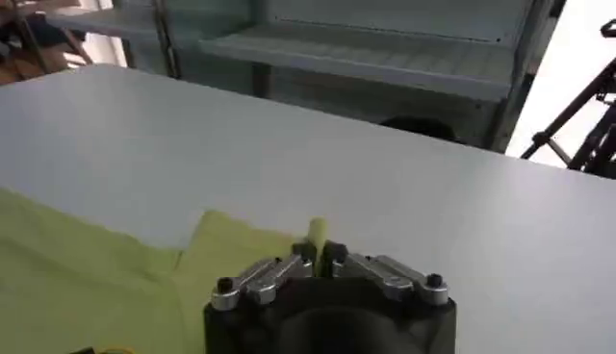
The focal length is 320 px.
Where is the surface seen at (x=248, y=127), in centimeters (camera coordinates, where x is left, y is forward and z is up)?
(7.5, 38.1, 6.7)

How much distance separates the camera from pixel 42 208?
25.9 centimetres

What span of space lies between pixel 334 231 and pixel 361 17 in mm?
1048

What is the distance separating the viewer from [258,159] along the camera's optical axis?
0.323 m

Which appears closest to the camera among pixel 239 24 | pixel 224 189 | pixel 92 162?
pixel 224 189

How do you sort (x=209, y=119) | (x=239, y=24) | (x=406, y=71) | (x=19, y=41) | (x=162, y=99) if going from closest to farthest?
(x=209, y=119) < (x=162, y=99) < (x=406, y=71) < (x=239, y=24) < (x=19, y=41)

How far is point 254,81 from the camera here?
1339mm

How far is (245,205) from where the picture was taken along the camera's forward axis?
0.265 metres

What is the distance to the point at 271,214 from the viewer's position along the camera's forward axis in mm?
255

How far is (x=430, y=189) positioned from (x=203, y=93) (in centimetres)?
35.8

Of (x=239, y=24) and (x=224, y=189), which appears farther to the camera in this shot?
(x=239, y=24)

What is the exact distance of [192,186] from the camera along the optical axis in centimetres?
28.7

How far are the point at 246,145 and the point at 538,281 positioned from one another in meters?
0.279

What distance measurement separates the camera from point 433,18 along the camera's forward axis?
3.211 feet

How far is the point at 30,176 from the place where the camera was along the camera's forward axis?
0.304 metres

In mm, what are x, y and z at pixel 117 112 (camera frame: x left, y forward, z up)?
(260, 424, 95)

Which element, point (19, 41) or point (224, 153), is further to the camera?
point (19, 41)

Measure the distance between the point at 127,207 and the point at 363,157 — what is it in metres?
0.219

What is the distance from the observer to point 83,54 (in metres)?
2.224

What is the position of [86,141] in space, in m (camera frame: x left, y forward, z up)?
(0.257, 0.359, 0.047)

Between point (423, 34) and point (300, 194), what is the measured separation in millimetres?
955

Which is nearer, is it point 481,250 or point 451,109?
point 481,250

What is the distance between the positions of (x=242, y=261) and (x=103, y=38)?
2.825 metres
